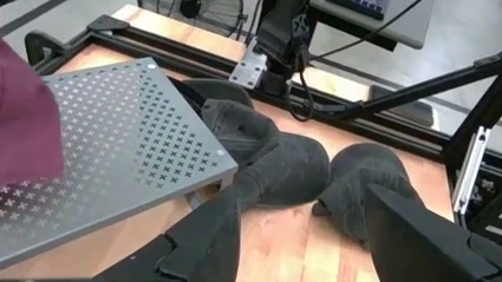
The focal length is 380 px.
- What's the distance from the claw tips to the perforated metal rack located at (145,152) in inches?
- 13.0 inches
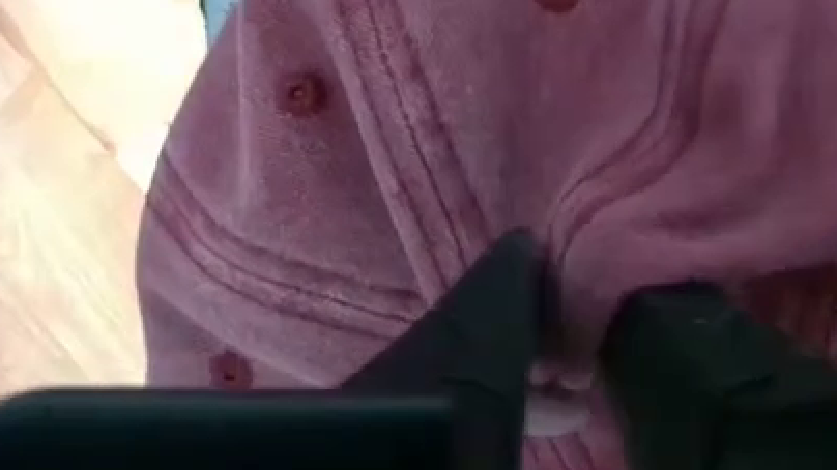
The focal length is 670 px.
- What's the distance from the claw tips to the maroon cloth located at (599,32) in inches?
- 1.4 inches
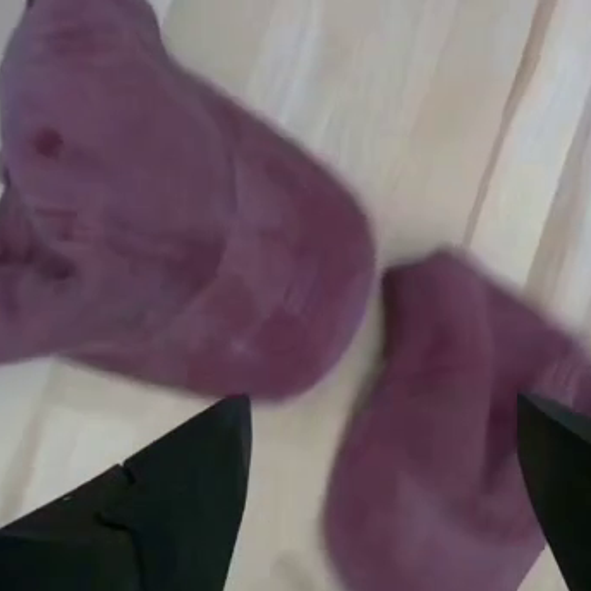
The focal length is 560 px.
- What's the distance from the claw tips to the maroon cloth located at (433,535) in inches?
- 7.8 inches
